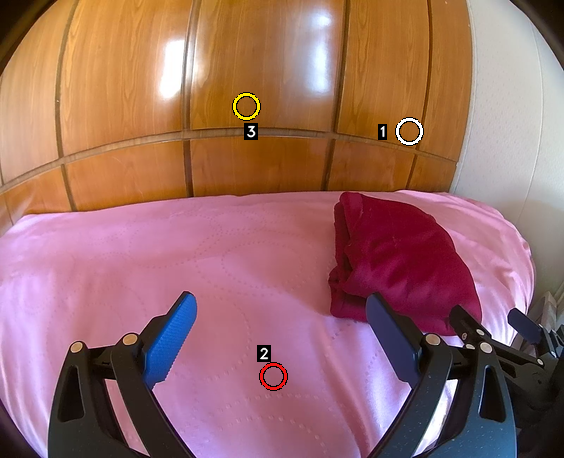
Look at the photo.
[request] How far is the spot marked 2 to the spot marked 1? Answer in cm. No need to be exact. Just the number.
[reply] 76
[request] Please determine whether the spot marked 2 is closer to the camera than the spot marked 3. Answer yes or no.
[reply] yes
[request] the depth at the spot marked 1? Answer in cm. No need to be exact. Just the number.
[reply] 58
